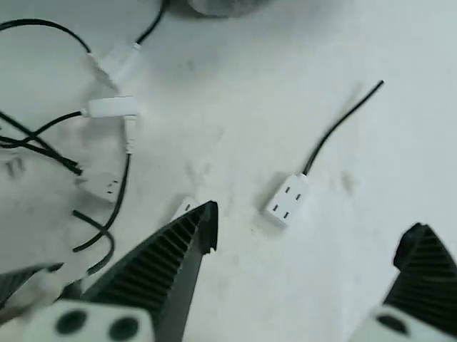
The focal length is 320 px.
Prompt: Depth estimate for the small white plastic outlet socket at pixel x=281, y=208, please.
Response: 30.9 cm

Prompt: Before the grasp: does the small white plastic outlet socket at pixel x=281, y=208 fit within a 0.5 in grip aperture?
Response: no

